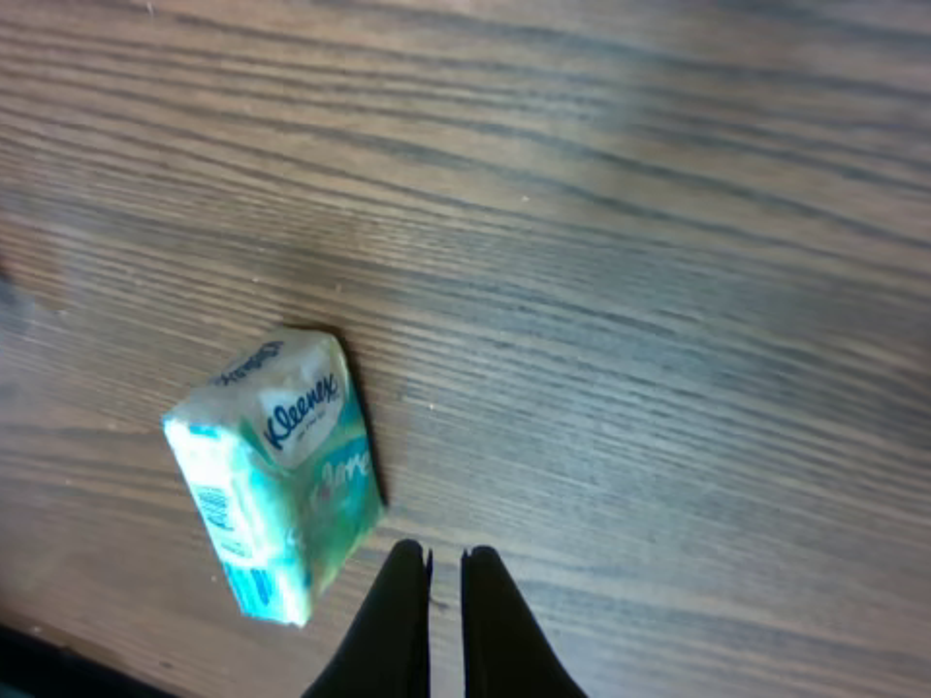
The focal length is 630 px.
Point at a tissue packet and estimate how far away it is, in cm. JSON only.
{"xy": [264, 429], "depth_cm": 15.9}
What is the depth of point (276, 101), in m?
0.16
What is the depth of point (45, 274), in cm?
22.0
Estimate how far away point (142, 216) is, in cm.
19.3
